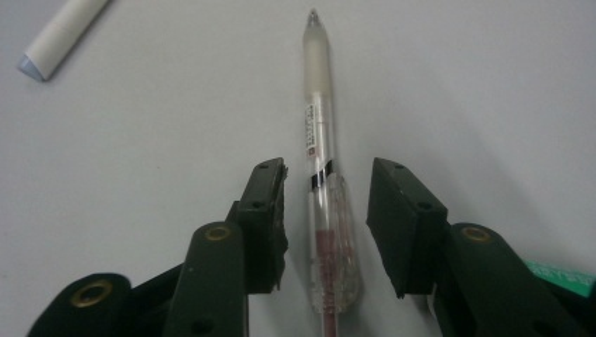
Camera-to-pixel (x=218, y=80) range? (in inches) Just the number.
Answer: 6
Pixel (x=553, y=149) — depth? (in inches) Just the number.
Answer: 5
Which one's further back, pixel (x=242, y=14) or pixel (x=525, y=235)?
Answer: pixel (x=242, y=14)
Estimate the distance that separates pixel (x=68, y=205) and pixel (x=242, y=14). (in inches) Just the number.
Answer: 5
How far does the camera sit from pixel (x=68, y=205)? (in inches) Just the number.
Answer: 5
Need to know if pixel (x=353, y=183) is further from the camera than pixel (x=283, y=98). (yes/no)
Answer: no
